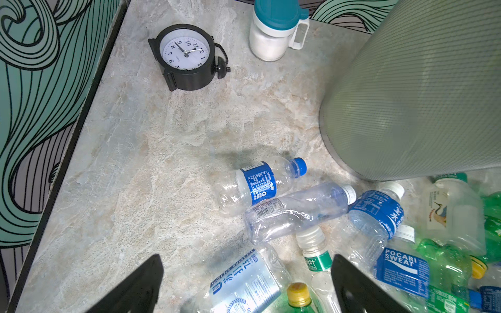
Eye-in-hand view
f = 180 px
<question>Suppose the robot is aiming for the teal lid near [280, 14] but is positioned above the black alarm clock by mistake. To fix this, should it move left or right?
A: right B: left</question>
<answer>A</answer>
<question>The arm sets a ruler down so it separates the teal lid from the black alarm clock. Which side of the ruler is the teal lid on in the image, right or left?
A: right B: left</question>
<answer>A</answer>
